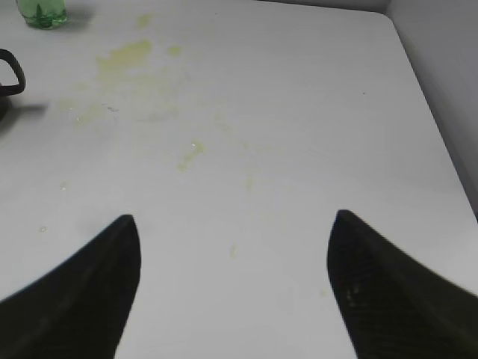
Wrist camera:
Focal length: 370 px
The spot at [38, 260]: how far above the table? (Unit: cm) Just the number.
0.0

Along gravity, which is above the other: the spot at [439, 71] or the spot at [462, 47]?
spot at [462, 47]

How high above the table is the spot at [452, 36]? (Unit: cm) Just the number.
6.5

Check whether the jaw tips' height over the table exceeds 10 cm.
yes

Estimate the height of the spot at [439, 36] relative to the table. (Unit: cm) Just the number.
5.1

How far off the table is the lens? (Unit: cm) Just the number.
31.0

